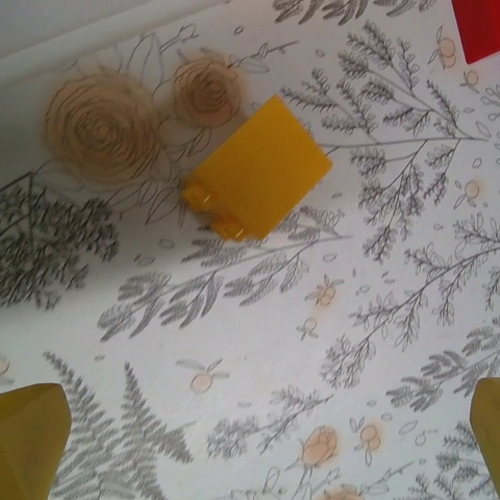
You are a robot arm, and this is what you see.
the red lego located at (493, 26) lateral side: right
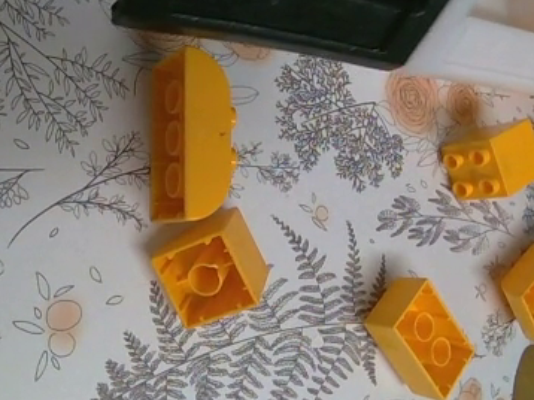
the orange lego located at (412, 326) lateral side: right
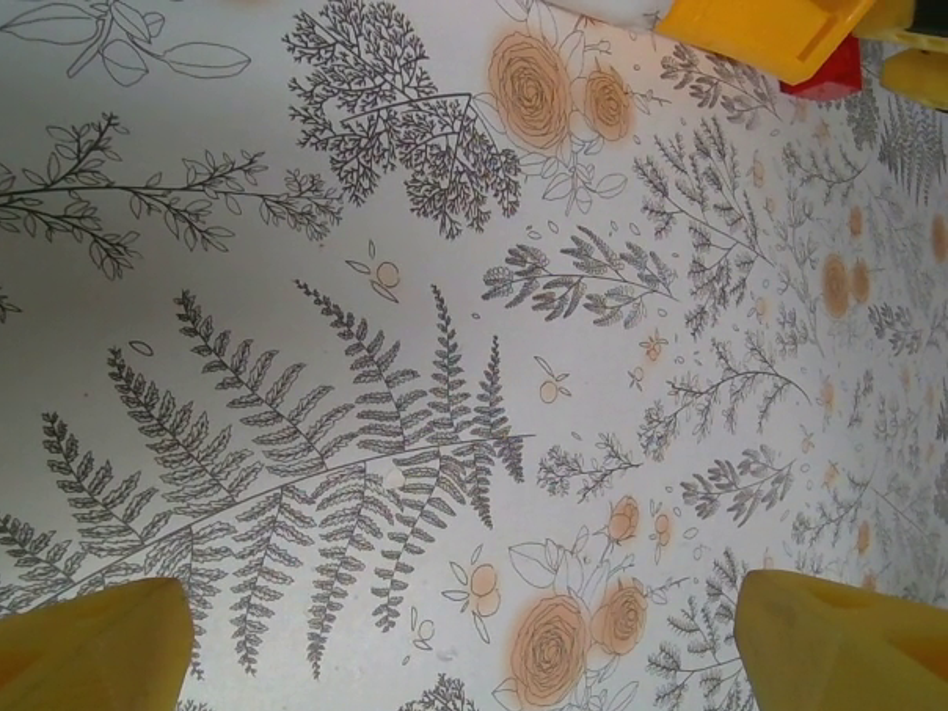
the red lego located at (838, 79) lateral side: right
